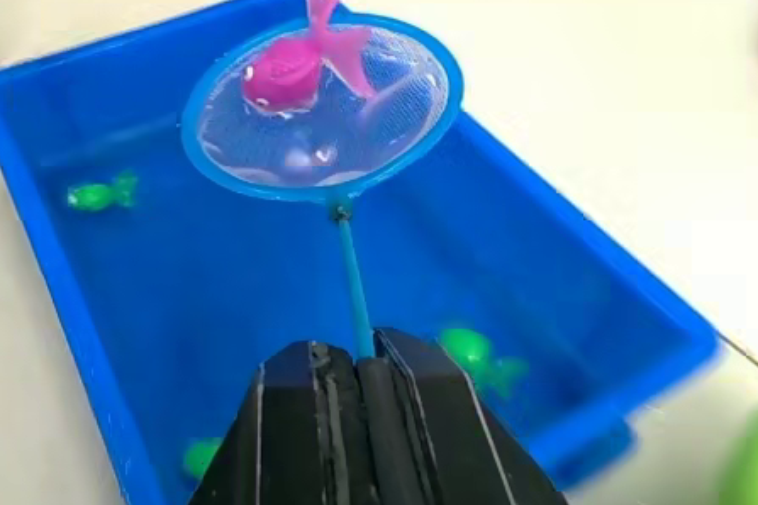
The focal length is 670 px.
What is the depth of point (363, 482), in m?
0.064
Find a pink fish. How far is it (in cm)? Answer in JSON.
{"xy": [280, 82], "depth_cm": 18.9}
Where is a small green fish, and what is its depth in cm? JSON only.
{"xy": [95, 195], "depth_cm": 34.6}
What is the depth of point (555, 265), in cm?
26.2
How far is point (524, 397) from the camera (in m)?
0.266
